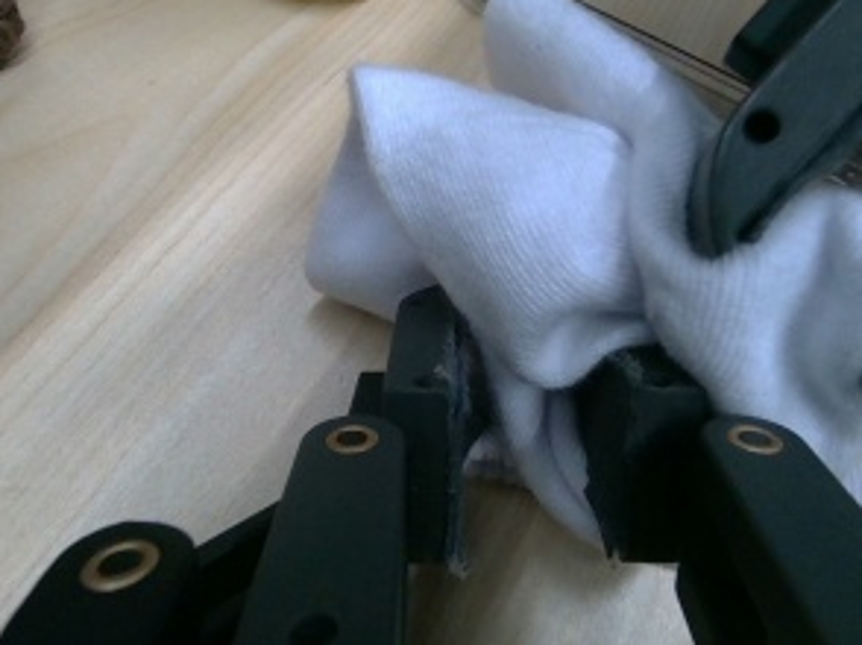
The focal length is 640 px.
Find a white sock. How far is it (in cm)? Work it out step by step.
Location: (540, 224)
Edges: (508, 459), (712, 117)
Size in pixels = sqrt((712 - 508)^2 + (459 - 117)^2) = 398 px
True size ≈ 5.1 cm
Distance = focal length * true size / size in pixels = 640 * 5.1 / 398 = 8.2 cm
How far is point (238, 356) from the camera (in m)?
0.110
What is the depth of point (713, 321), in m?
0.073
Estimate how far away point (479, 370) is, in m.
0.086
